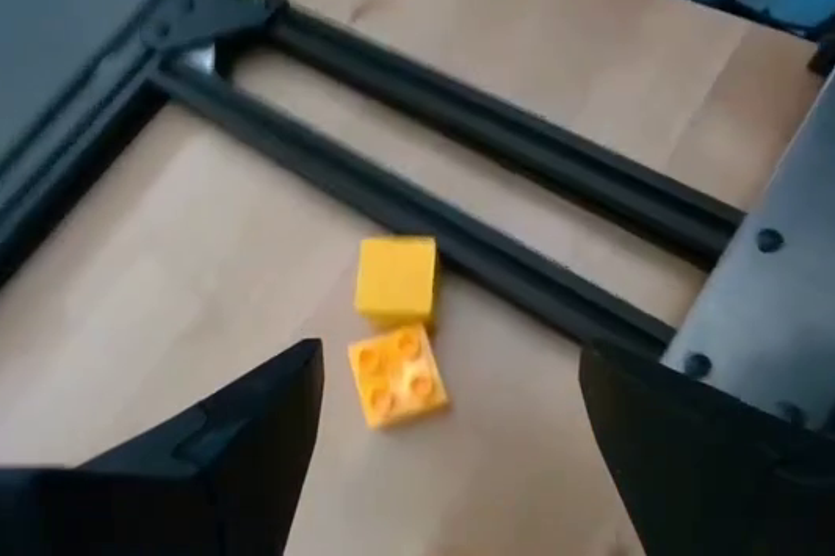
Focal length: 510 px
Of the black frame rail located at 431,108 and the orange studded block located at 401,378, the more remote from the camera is the black frame rail.
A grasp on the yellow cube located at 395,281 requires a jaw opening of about 3.2 cm.
